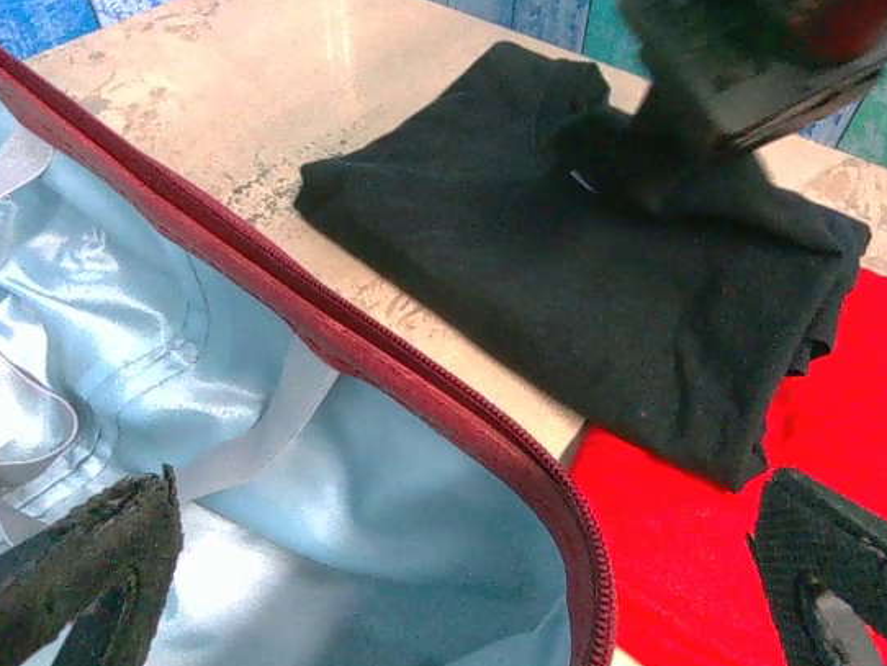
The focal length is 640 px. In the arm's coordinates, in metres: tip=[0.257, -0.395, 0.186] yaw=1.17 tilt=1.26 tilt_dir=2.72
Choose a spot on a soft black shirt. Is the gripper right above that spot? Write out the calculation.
Soft black shirt: pixel (475, 269)
Spot straight below the gripper: below the picture
Gap right in the picture ≈ 0.014 m
Gap up in the picture ≈ 0.193 m
Picture right, in the arm's axes = (cos(yaw), sin(yaw)) = (cos(1.17), sin(1.17)) = (0.390, 0.921)
Picture up, in the arm's axes = (-sin(yaw), cos(yaw)) = (-0.921, 0.390)
Move = gap right * picture right + gap up * picture up = 0.014 * (0.390, 0.921) + 0.193 * (-0.921, 0.390) = (-0.172, 0.088) m
Target = tip + move = (0.257, -0.395) + (-0.172, 0.088) = (0.085, -0.307) m
Distance to move = sqrt((-0.172)^2 + 0.088^2) = 0.193 m
Lined up (within 0.02 m)? 0.193 >= 0.02, so no
